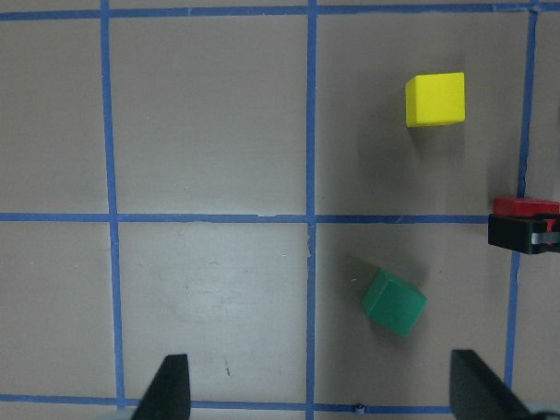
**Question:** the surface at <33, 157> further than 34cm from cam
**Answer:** yes

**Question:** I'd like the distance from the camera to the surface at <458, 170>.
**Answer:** Around 49.1cm.

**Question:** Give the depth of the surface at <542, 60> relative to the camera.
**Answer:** Roughly 47.1cm.

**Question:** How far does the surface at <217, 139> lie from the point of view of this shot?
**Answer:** The camera is 50.2cm from the surface at <217, 139>.

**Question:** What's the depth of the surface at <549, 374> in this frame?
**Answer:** 51.6cm from the camera.

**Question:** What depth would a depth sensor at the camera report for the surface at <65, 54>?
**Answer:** Looks like 49.9cm.

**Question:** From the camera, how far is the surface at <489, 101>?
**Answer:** Around 47.9cm.

